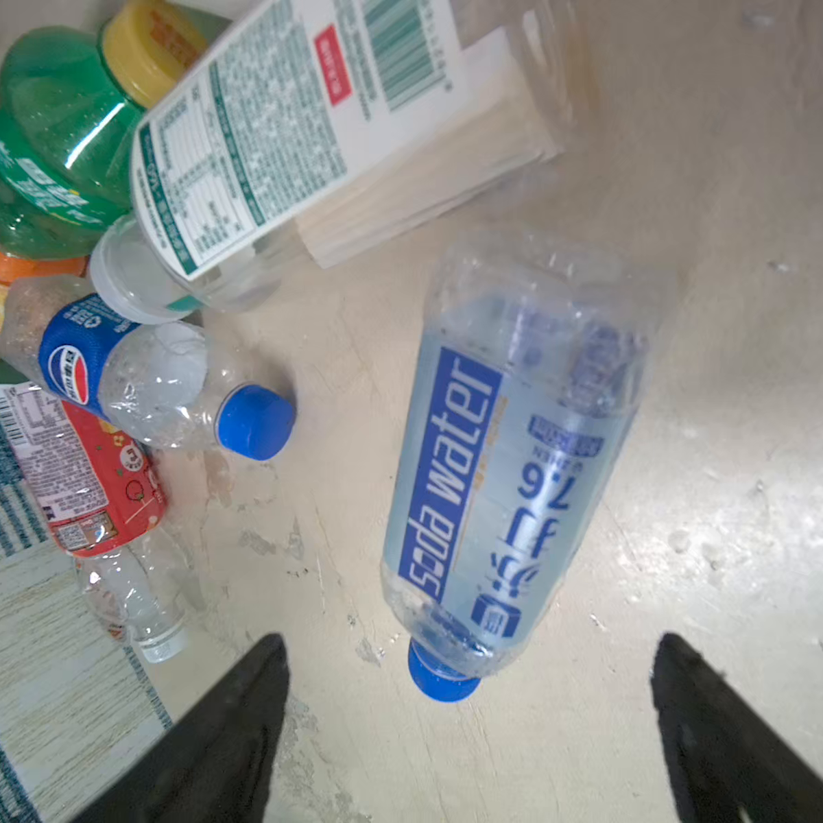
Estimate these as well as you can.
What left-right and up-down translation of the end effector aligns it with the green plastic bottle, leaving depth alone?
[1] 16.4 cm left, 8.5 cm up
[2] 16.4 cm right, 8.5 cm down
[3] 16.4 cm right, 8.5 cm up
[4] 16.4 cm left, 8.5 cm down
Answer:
1
